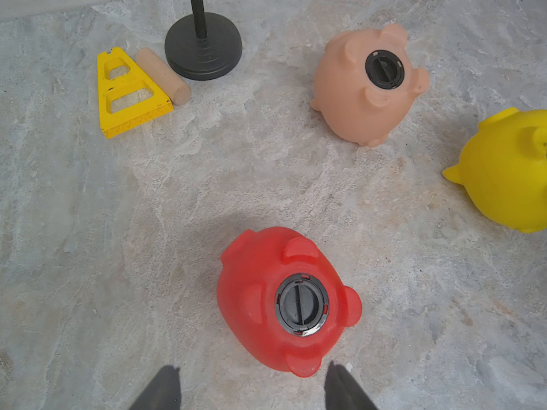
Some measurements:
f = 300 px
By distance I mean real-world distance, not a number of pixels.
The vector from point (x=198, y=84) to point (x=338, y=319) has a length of 0.336m.
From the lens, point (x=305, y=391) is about 0.289m away.
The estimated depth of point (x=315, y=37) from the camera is 0.453m.
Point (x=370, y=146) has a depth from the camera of 0.383m.
